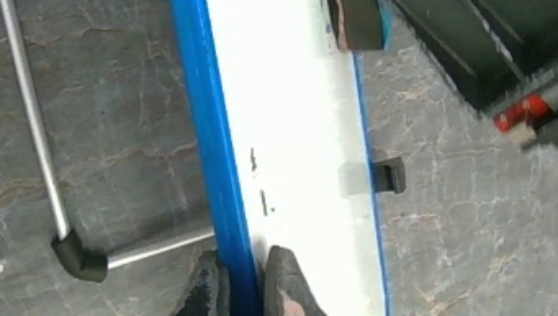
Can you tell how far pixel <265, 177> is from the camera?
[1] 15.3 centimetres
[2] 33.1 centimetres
1

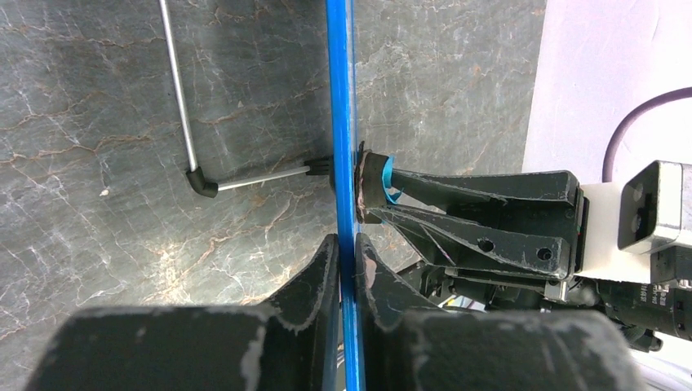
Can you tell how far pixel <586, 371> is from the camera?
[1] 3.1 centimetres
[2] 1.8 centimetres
1

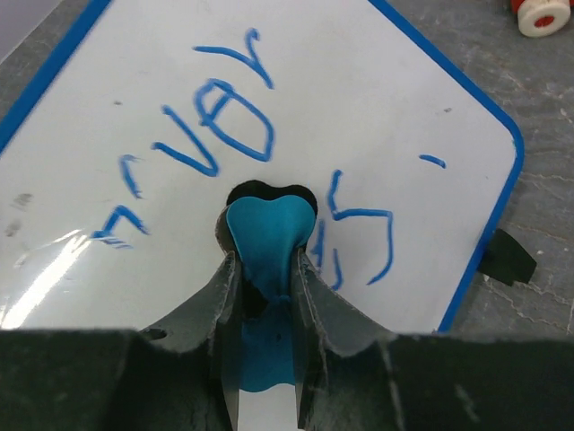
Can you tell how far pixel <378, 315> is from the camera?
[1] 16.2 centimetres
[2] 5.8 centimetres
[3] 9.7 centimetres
1

